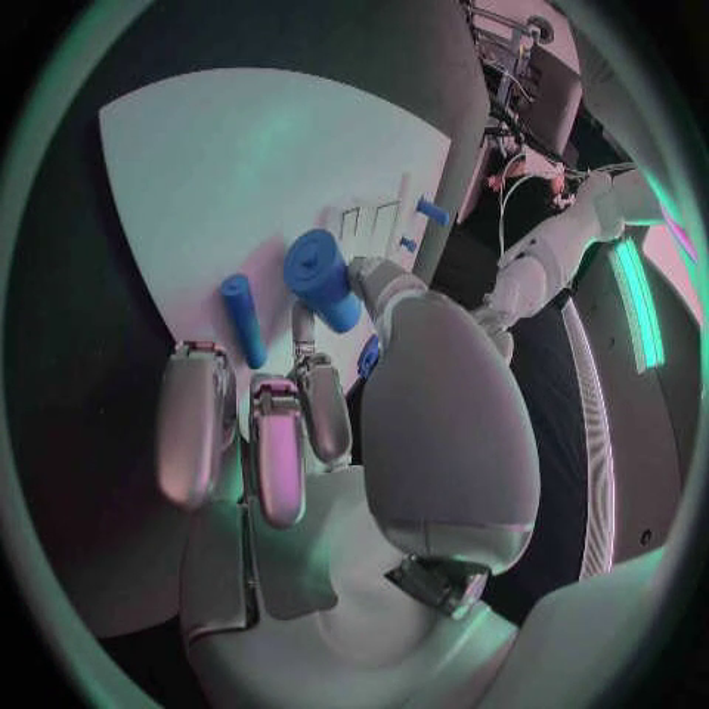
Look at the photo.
**closest to cam between the point at column 291, row 139 and the point at column 365, row 333?
A) the point at column 365, row 333 B) the point at column 291, row 139**
B) the point at column 291, row 139

**dist the point at column 222, row 333 to the thinner blue peg seen at column 242, row 318?
A) 3.9 centimetres B) 2.1 centimetres**
B) 2.1 centimetres

**Estimate the distance between the camera and the point at column 355, row 169.
A) 11.9 centimetres B) 19.9 centimetres C) 7.2 centimetres**
A) 11.9 centimetres

**What distance is the thinner blue peg seen at column 242, row 318 from the camera at?
A) 4.5 centimetres B) 9.2 centimetres**
B) 9.2 centimetres

